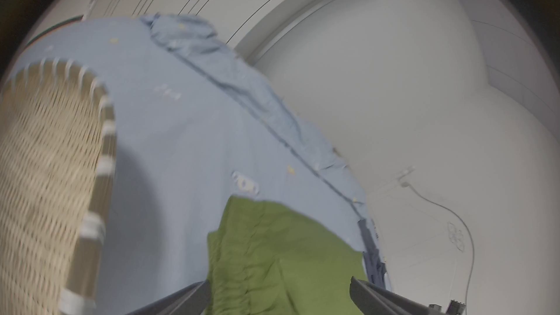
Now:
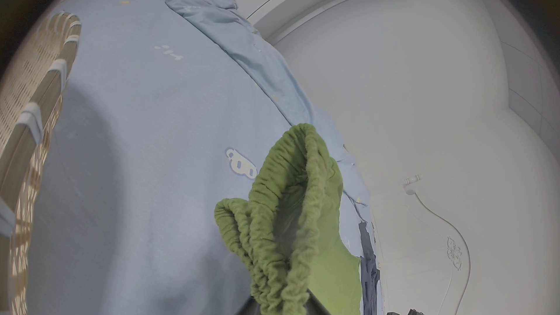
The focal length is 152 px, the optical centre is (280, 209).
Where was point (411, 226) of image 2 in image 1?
[410, 217]
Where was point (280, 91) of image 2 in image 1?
[268, 112]
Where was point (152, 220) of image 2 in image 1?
[187, 232]
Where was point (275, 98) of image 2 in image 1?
[264, 118]
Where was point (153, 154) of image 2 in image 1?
[179, 183]
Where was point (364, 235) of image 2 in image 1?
[364, 232]
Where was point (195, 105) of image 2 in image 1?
[202, 139]
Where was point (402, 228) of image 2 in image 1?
[402, 220]
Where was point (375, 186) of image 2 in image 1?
[370, 184]
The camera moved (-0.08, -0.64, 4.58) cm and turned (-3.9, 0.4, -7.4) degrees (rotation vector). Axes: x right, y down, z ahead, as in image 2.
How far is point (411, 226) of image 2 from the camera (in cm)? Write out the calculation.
In image 1: (410, 217)
Lens distortion: too large to triangulate
Depth by eye ≈ 90.6 cm
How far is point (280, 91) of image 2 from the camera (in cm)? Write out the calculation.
In image 1: (268, 112)
Lens distortion: too large to triangulate
Depth by eye ≈ 36.2 cm
